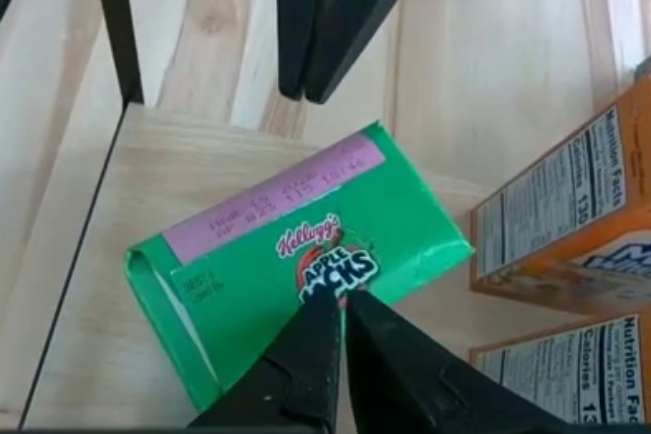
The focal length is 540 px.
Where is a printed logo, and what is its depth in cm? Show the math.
Pixel: (305, 236)
Edges: (277, 246), (339, 223)
Span in the image = √((339 - 277)² + (246 - 223)²) = 66 px
True span ≈ 1.4 cm
Depth = focal length · true span / span in the image = 540 · 1.4 / 66 = 11.5 cm
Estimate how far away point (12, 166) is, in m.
0.28
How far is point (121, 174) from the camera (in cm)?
24.3
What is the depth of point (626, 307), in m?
0.23
